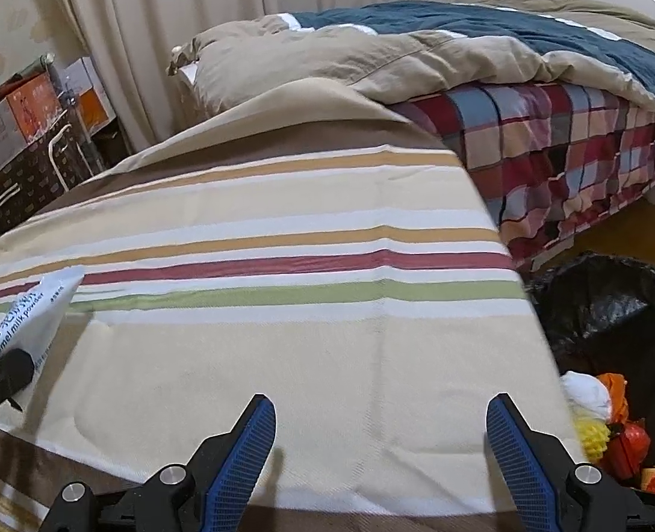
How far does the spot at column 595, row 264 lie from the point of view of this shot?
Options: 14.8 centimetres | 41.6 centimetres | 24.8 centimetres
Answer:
24.8 centimetres
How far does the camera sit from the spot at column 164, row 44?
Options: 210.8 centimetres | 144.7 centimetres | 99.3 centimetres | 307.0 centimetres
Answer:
144.7 centimetres
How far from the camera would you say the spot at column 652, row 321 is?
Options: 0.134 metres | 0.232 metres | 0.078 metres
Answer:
0.232 metres
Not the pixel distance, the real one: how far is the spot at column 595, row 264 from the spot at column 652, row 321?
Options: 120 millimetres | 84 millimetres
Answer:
84 millimetres
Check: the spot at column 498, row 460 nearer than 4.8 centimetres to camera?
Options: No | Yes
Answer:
No
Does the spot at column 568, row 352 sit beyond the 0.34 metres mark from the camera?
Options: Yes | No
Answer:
No
